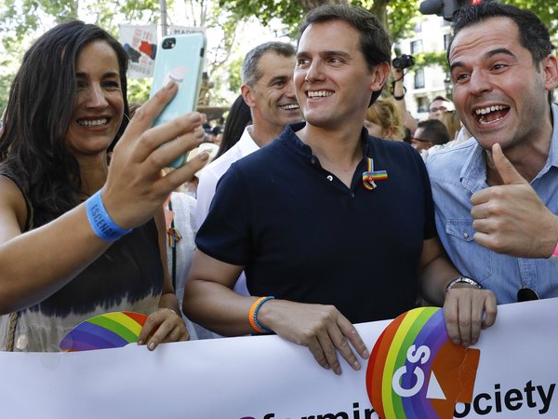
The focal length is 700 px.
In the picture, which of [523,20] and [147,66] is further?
[147,66]

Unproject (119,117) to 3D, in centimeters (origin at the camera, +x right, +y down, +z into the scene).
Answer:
(-55, -32, 244)

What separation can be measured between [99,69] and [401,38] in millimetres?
30810

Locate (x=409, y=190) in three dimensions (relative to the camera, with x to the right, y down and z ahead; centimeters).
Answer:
(51, -7, 272)

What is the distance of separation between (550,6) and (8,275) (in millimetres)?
17639

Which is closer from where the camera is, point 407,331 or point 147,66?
point 407,331

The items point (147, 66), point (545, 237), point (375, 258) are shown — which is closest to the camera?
point (545, 237)

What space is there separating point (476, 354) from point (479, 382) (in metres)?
0.09

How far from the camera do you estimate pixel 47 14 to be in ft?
101

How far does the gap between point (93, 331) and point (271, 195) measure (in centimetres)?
77

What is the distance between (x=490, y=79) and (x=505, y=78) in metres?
0.06

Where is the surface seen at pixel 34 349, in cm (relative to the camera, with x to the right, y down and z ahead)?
(-76, 44, 220)

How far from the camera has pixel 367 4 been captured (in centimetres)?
1854

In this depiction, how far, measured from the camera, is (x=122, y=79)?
2539 mm

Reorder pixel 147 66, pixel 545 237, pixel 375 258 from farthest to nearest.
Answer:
pixel 147 66, pixel 375 258, pixel 545 237

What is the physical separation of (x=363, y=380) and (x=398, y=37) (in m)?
29.3

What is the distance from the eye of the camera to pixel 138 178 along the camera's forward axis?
5.19ft

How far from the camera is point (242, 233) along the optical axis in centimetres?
249

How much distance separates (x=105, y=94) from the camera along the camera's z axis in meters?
2.37

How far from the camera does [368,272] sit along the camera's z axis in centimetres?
252

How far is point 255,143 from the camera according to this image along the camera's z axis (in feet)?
14.2

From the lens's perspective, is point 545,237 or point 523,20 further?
point 523,20

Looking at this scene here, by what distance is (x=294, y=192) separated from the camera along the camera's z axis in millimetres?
2521
